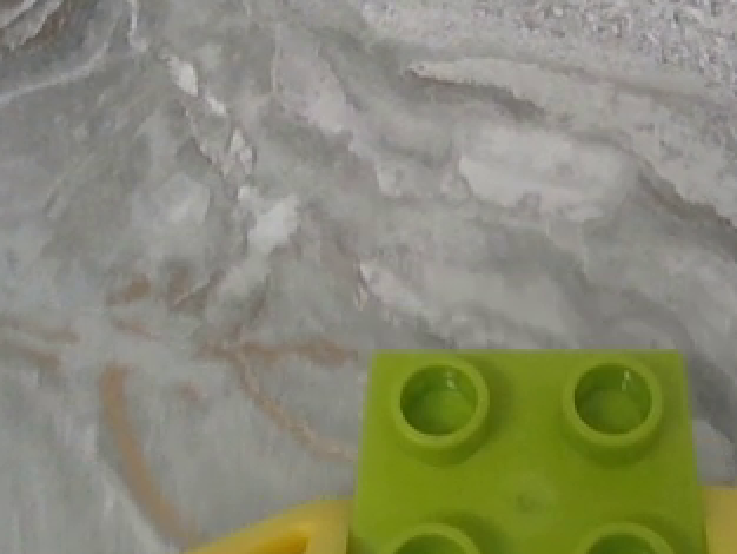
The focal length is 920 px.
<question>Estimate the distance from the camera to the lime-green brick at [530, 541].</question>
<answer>Approx. 8.0 centimetres</answer>
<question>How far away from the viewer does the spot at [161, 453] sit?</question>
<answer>Approx. 11.3 centimetres</answer>
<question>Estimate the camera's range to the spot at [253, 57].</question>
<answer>Approx. 14.3 centimetres</answer>
